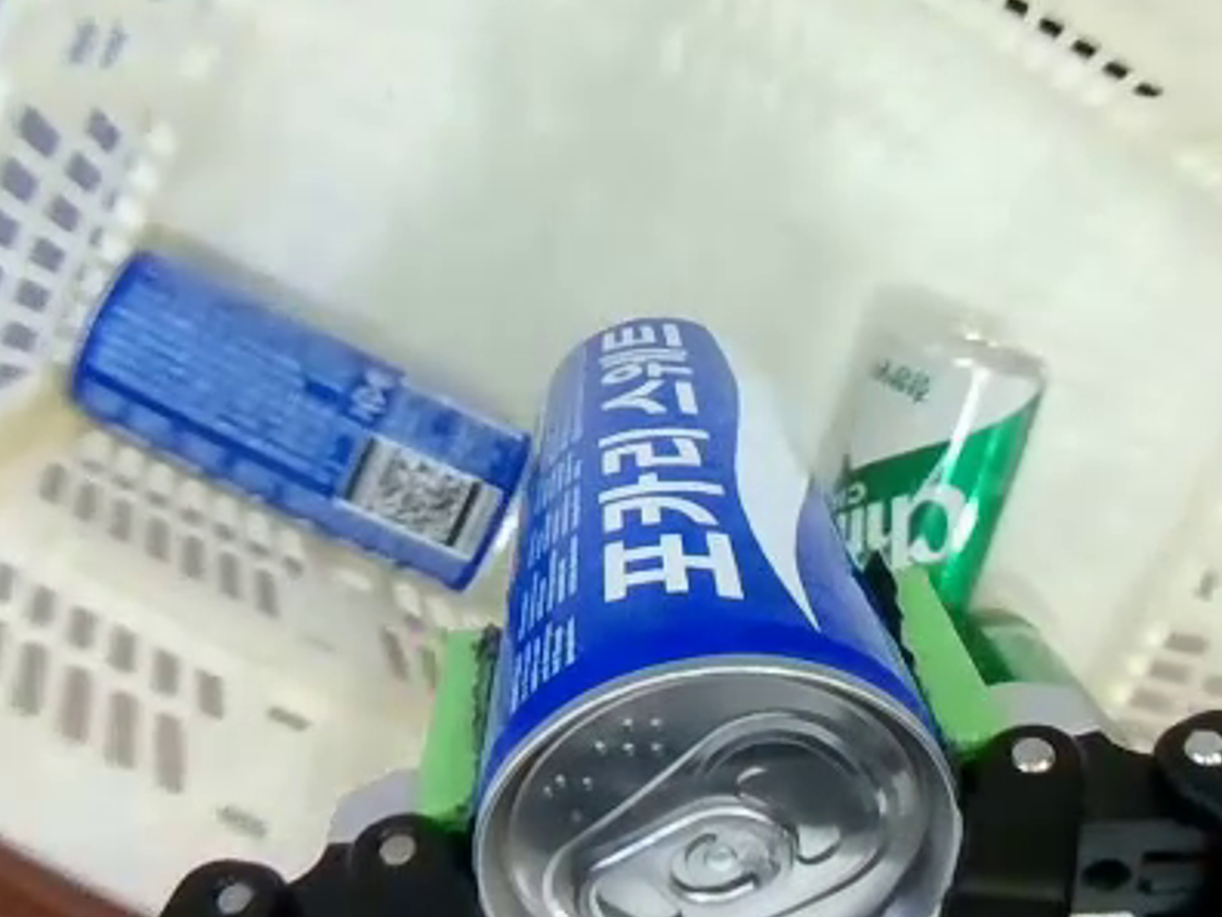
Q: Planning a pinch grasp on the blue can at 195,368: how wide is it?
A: about 49 millimetres
